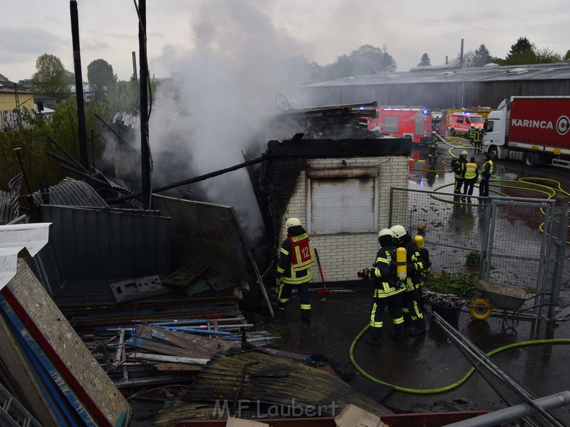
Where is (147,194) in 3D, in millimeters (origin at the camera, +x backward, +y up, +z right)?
(-8045, 339, -2397)

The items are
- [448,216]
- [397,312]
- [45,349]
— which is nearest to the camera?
[45,349]

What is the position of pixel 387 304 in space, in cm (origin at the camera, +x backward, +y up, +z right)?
(-654, -129, 144)

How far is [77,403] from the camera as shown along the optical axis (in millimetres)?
3870

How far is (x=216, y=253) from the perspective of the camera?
741 cm

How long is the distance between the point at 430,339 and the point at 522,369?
1.19 metres

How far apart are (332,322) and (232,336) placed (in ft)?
6.11

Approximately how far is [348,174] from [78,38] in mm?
7570

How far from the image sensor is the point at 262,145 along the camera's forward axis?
379 inches

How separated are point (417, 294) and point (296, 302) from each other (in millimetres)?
2131

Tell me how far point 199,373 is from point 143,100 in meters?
4.76

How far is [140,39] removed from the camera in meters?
7.21

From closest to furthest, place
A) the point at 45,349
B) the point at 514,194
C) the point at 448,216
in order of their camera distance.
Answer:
the point at 45,349
the point at 448,216
the point at 514,194

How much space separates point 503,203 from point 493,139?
65.5 ft

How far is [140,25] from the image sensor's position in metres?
7.11

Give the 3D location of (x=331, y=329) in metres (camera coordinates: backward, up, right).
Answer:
(-6.95, -1.74, 0.69)

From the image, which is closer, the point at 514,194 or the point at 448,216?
the point at 448,216

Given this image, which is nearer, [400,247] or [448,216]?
[400,247]

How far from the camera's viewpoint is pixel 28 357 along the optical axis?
3.72m

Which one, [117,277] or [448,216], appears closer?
[117,277]

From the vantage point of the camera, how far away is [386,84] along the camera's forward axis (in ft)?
150

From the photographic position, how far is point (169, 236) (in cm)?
760

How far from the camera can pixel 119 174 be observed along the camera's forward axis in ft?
44.1
